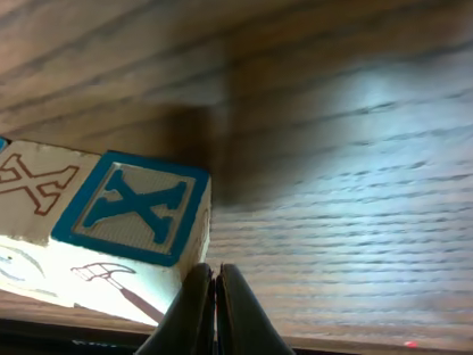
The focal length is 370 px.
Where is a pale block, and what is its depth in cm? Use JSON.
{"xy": [2, 213], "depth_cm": 8.8}
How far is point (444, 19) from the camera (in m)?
0.061
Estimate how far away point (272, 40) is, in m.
0.070
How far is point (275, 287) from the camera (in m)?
0.125
